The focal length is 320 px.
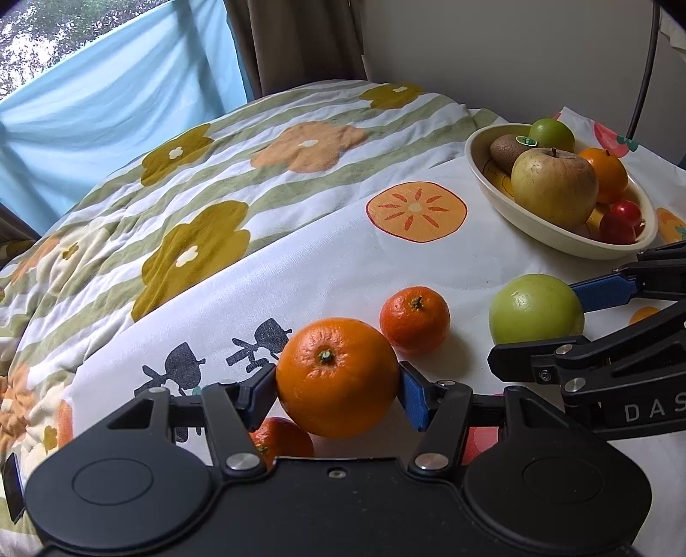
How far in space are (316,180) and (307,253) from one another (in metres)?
0.431

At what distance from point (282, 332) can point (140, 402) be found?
124 mm

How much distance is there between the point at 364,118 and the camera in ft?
2.612

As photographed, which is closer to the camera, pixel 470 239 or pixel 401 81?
pixel 470 239

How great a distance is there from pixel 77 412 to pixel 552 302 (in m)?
0.333

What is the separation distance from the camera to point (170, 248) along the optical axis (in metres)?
0.570

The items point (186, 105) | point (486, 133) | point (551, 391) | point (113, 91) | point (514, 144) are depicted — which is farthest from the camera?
point (186, 105)

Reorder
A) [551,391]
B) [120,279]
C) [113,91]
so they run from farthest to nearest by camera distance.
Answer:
[113,91]
[120,279]
[551,391]

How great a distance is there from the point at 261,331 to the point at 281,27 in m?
1.354

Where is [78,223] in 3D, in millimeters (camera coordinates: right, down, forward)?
(-804, -231, 732)

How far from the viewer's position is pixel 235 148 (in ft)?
2.598

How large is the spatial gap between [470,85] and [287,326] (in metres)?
1.103

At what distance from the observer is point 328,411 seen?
0.400ft

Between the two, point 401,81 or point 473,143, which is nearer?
point 473,143

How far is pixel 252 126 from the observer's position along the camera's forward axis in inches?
33.66

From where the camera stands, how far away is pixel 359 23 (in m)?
0.997

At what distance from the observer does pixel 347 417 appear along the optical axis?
12.2cm

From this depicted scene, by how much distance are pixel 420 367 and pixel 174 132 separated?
145.1cm

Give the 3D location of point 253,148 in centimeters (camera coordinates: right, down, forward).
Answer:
(-22.4, -39.7, 76.7)

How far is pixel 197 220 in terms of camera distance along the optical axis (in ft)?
1.973

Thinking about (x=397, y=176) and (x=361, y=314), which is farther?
(x=397, y=176)

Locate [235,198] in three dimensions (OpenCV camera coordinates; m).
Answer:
(-0.213, -0.208, 0.625)

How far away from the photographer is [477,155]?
0.256 metres
